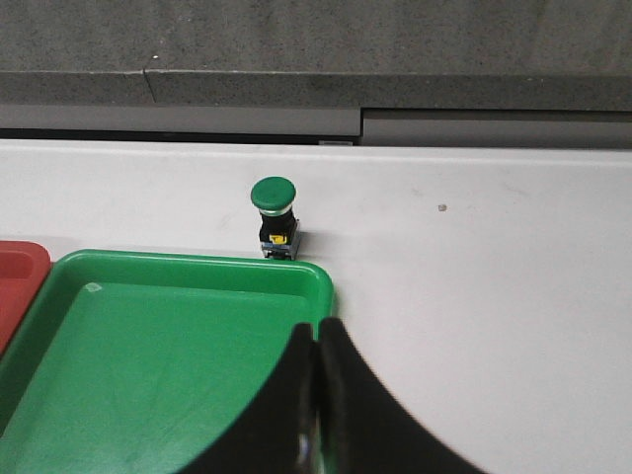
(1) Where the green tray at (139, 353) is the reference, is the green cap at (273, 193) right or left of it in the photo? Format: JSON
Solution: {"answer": "right"}
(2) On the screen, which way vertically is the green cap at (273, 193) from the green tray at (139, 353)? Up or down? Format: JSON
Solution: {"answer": "up"}
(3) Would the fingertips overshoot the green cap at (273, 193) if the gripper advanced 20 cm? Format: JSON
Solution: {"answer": false}
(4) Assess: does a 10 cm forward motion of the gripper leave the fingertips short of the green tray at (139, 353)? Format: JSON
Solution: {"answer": true}
